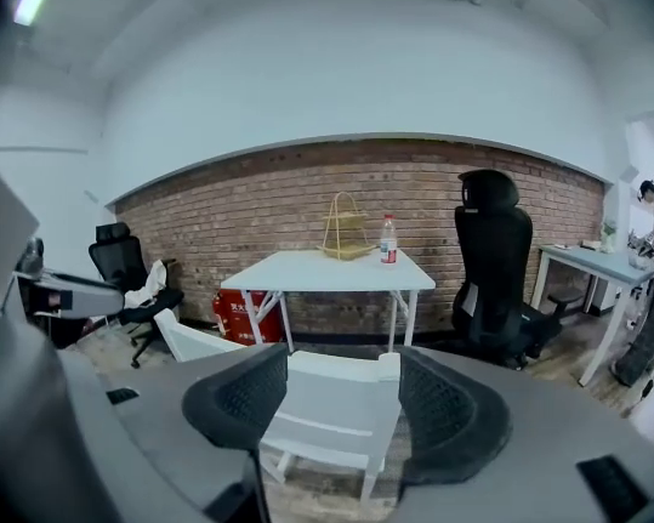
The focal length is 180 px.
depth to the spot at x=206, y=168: 47 inches
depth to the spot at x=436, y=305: 46 inches
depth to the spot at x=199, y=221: 52 inches
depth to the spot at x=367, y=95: 31 inches
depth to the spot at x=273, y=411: 3 inches
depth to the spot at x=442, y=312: 46 inches
